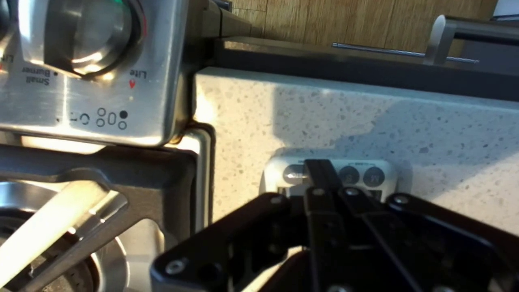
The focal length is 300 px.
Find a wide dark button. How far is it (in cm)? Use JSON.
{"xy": [374, 177], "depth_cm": 17.3}
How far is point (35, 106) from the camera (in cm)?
15.4
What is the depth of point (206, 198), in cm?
18.9
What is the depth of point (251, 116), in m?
0.178
